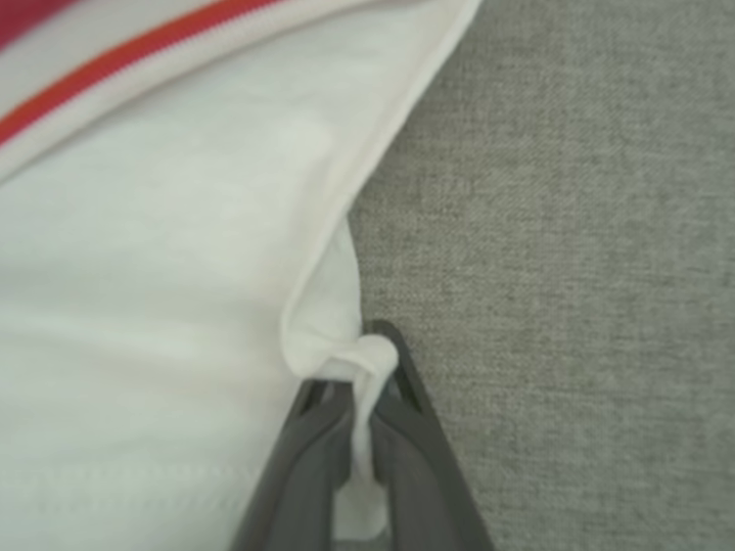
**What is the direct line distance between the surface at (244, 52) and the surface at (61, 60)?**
1.4 inches

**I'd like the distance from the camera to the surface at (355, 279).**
3.8 inches

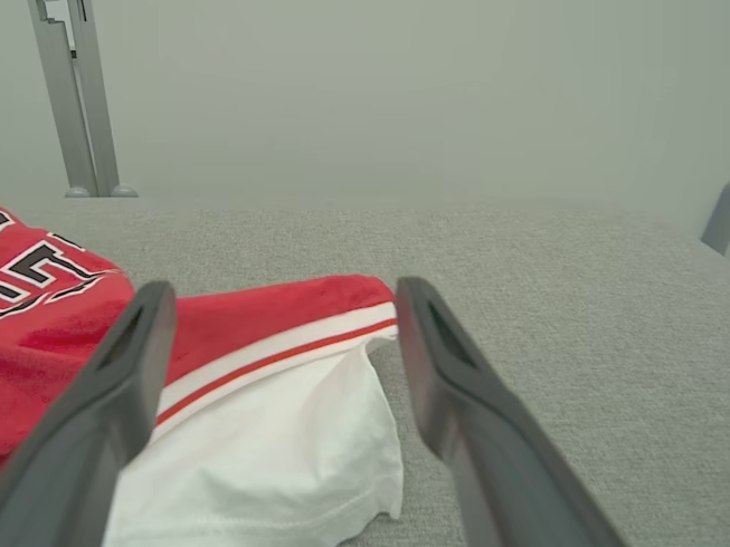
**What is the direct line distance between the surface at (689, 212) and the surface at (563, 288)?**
28.0 inches

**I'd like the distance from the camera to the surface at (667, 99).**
33.6 inches

